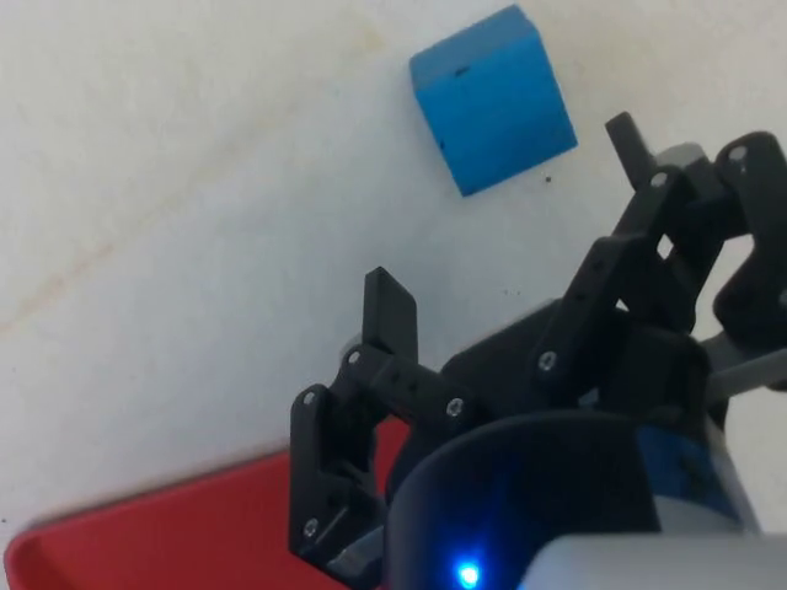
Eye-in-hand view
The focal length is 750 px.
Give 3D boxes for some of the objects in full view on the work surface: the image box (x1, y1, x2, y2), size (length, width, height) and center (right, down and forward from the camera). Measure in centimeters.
blue cube: [409, 6, 577, 197]; [4.8, 4.7, 6.0]; [3.8, -8.0, 30.1] cm

